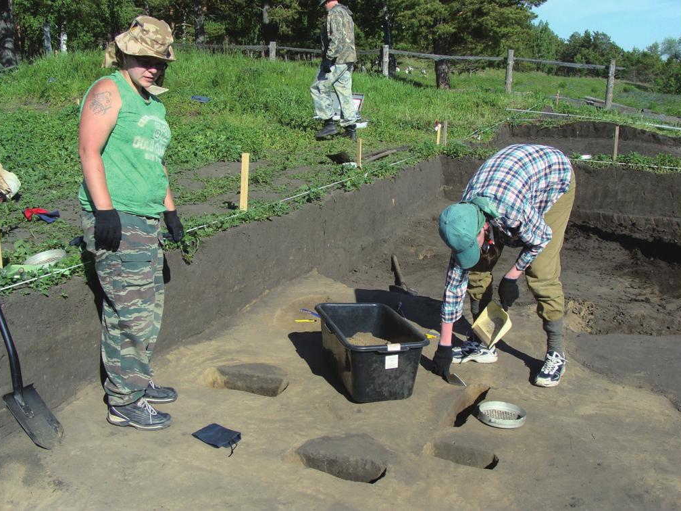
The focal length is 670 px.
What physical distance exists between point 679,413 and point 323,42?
7.43m

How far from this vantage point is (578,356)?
5.78 meters

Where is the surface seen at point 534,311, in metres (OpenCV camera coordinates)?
(2.01, 0.58, 6.96)

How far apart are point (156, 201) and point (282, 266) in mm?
2817

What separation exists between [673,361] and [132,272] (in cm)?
459

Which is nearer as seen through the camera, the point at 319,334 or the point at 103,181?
the point at 103,181

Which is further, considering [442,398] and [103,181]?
[442,398]

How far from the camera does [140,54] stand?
3516 millimetres

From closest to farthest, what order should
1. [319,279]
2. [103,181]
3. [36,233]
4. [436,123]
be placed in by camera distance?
1. [103,181]
2. [36,233]
3. [319,279]
4. [436,123]

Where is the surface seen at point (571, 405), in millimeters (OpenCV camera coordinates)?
(1652, 1073, 4789)

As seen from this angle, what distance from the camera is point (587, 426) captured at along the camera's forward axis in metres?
4.47

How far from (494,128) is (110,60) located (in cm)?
1048

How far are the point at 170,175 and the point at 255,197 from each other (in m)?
1.38

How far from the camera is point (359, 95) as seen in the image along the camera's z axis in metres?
12.2

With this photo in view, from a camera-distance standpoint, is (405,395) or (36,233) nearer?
(405,395)

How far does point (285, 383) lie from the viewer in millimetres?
4661

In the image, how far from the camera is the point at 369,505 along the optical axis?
3.49 meters

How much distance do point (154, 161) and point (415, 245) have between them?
19.0ft

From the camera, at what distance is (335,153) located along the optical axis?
9258 millimetres

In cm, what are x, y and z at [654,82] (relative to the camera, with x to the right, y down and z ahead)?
(2019, -1110, 4314)

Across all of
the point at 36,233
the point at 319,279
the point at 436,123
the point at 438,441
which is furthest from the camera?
the point at 436,123

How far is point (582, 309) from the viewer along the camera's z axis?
732cm

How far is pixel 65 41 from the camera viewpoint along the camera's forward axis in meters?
36.8
